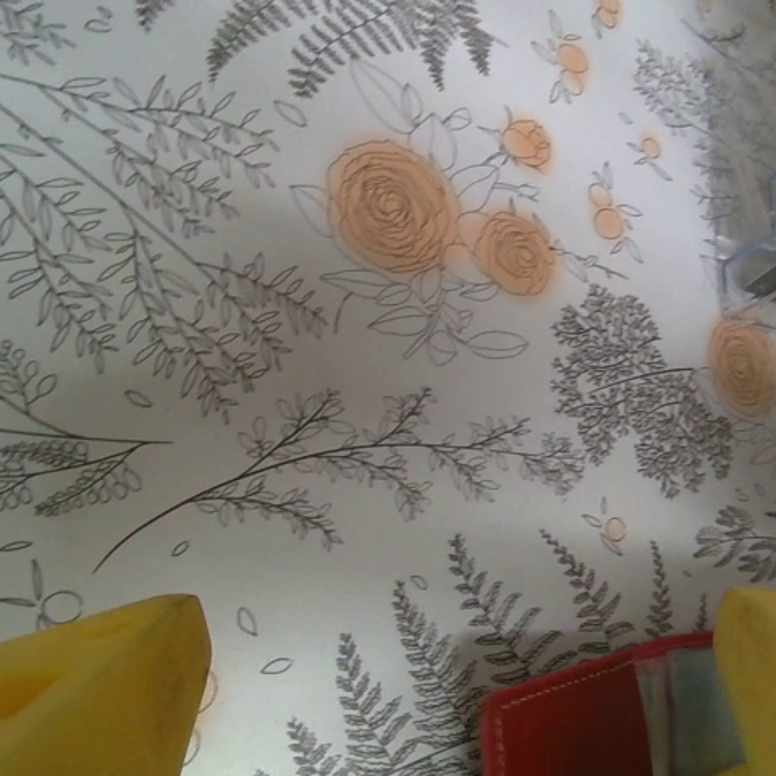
Should the arm shift up or down, in the image from its camera, to be aimed at the red leather located at (573, 720)?
down
What lateral offset separates the red leather located at (573, 720) from the gripper's fingertips? In cm, please.
right: 3.0
Guess how far the red leather located at (573, 720) is from the lens. In cm, please. Leave out the unit.
16.5
